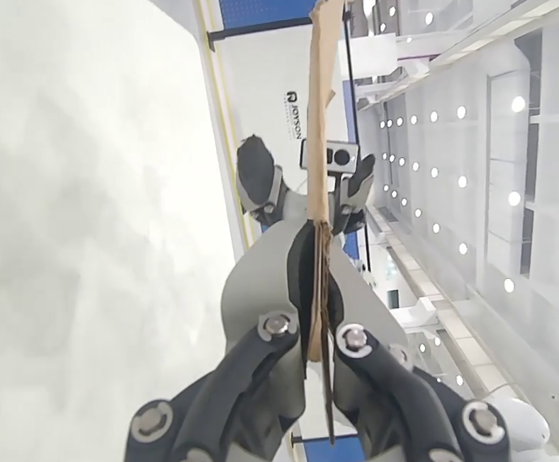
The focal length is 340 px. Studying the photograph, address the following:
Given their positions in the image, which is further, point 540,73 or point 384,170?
point 384,170

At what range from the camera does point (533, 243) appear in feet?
13.88

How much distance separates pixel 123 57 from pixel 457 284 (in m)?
6.71

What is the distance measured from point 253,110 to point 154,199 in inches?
110.01

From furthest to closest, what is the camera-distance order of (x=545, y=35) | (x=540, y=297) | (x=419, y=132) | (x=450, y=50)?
(x=419, y=132) → (x=450, y=50) → (x=540, y=297) → (x=545, y=35)

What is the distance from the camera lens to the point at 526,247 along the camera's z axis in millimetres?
4490

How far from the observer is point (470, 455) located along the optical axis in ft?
0.19

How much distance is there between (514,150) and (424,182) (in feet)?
8.04

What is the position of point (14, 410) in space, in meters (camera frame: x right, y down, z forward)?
(-0.173, 0.116, 0.223)

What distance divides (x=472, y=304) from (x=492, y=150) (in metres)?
2.62

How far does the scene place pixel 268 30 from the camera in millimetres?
2848

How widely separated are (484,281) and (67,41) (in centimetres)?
617.8

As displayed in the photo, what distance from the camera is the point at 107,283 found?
1.115 ft

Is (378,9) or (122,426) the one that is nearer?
(122,426)

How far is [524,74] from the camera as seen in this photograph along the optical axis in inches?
157.52

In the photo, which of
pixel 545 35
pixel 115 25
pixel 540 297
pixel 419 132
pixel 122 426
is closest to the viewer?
pixel 122 426

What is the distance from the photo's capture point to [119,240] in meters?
0.37

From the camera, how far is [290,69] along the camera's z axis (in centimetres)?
290.1

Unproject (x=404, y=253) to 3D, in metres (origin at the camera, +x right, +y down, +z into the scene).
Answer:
(2.645, 0.477, 6.962)

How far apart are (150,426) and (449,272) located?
22.988 feet

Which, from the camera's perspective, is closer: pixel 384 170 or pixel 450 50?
pixel 450 50

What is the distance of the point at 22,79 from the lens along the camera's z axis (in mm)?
265

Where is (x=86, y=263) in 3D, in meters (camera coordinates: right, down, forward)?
(-0.169, 0.029, 0.314)
